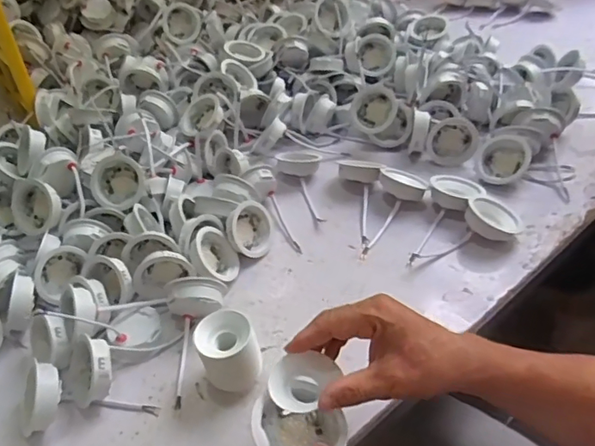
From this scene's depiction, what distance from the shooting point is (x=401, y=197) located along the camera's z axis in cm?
72.0

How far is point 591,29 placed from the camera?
1.167 metres

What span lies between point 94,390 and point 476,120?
2.306 ft

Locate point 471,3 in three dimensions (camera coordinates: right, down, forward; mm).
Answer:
(411, -526, 1288)

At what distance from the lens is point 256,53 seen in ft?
3.035

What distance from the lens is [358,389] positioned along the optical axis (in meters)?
0.374

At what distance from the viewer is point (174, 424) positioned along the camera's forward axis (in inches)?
19.57

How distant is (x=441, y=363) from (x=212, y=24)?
34.10 inches

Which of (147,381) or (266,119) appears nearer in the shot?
(147,381)

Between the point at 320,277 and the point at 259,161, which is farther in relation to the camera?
the point at 259,161

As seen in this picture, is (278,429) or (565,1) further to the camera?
(565,1)

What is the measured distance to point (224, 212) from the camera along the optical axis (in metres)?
0.673

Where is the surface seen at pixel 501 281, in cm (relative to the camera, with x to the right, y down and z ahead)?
(23.6, 6.9, 62.7)

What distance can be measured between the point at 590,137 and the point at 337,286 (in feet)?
1.652

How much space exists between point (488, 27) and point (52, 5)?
949 millimetres

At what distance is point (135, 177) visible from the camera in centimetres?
67.6

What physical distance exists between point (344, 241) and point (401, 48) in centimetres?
44.9

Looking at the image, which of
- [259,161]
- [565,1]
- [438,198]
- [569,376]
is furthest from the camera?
[565,1]

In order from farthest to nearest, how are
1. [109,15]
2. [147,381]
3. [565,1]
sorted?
[565,1] > [109,15] > [147,381]

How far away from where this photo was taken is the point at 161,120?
0.793 m

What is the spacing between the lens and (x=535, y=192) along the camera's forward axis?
0.747m

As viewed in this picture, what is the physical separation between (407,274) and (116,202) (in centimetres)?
38.8

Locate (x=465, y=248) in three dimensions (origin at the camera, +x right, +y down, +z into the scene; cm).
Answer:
(20.7, 3.3, 66.6)
